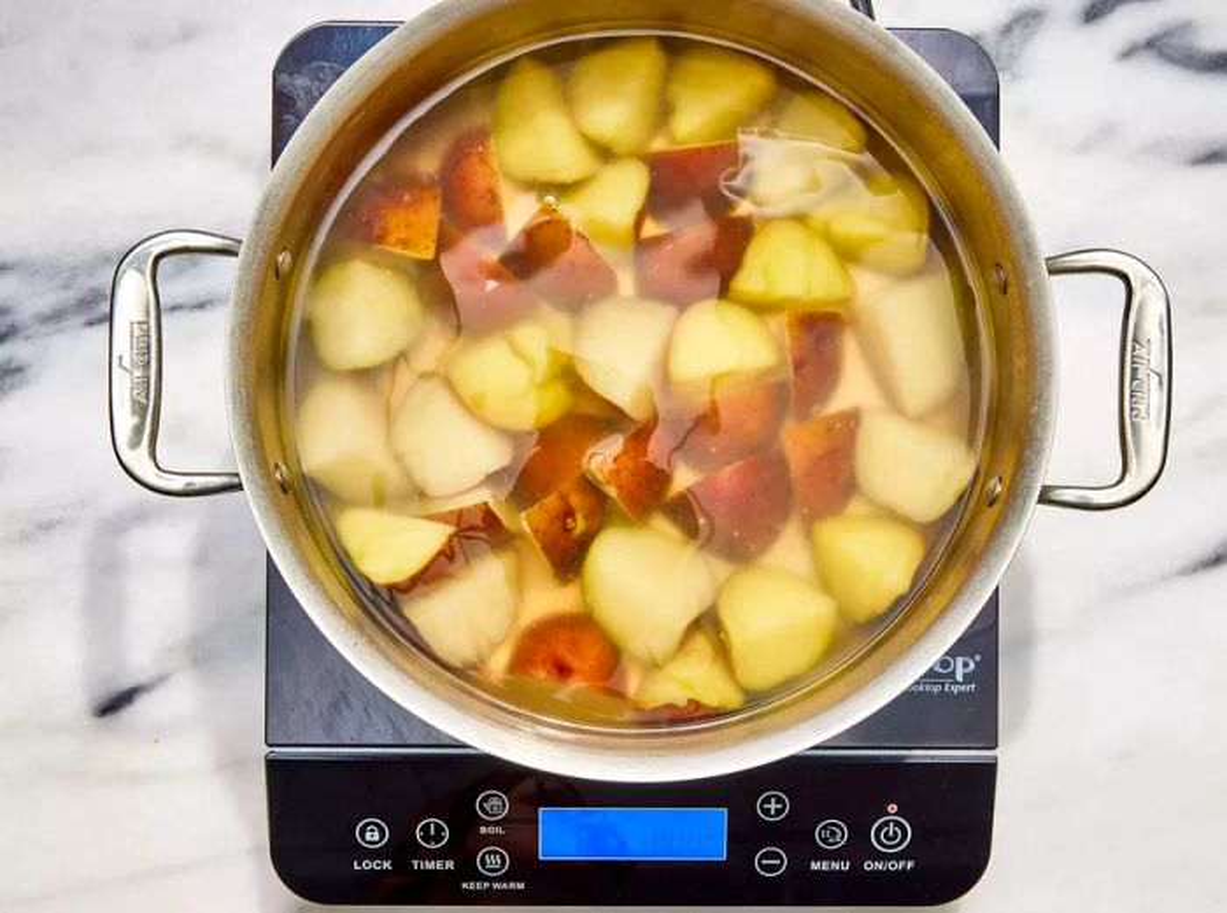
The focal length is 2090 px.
Query: Distance from point column 411, row 132 to the blue lcd display located at column 633, row 835? [centimetres] No need to be exact. Just the number.
Result: 28
Query: Depth estimate for the peeled potato piece located at column 914, row 342, please. [centimetres] No need to be exact. Just the number.
Result: 77
Query: Can you estimate how far the peeled potato piece located at column 914, row 342 is from the induction cooktop located at column 588, row 829? [centimetres] No need to be exact. Just the number.
Result: 23
Query: How much distance separates the camera from the induction cooktop? [centimetres] No need to be exact. Just the number.
Result: 81
Query: please estimate depth for point column 1185, row 579
[centimetres] No need to be exact. Just the number.
Result: 87
Query: What's the depth to the blue lcd display? [centimetres] No need to be exact. Just the number.
Result: 81
